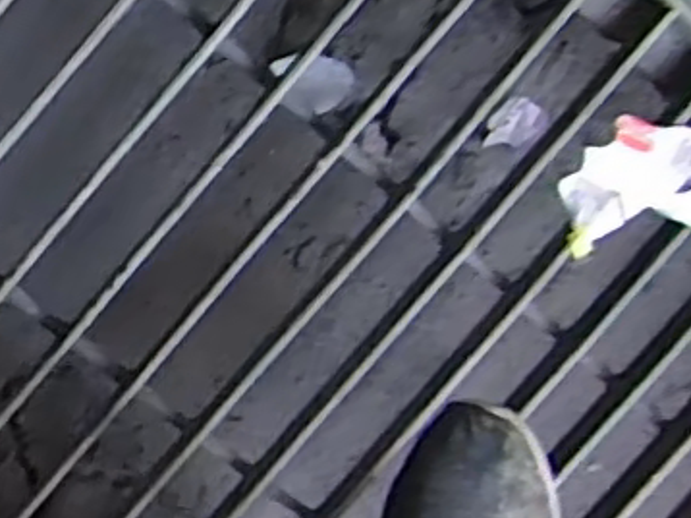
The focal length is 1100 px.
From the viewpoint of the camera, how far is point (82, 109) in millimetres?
746

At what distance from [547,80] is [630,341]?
0.186 m

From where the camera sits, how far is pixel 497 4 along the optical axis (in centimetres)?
69.6

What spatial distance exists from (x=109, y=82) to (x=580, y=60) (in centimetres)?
31.4

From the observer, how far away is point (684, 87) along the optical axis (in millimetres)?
635

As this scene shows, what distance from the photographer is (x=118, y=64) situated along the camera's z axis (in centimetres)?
74.2

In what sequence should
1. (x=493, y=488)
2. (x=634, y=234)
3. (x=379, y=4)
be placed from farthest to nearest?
1. (x=379, y=4)
2. (x=634, y=234)
3. (x=493, y=488)

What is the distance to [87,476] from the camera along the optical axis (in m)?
0.751

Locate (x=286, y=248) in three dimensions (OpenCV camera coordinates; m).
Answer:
(-0.042, -0.008, 0.792)

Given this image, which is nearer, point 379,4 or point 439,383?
point 439,383

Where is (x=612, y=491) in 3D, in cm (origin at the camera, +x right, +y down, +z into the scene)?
(16.5, 14.4, 69.9)

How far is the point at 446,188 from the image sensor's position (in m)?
0.793

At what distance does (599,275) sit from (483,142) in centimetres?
14.6

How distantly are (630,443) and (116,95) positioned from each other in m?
0.408

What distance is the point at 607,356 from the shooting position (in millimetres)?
706

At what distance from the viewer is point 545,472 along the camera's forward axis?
2.042 feet

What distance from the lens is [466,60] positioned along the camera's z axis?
0.727 m

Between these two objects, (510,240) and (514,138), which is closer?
(510,240)

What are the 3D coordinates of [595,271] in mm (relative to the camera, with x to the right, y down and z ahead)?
(150, 8, 676)

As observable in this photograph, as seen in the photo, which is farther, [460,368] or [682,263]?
[682,263]

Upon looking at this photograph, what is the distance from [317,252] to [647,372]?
0.239 m

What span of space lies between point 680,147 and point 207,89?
0.319m

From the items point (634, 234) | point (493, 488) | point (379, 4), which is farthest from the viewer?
point (379, 4)
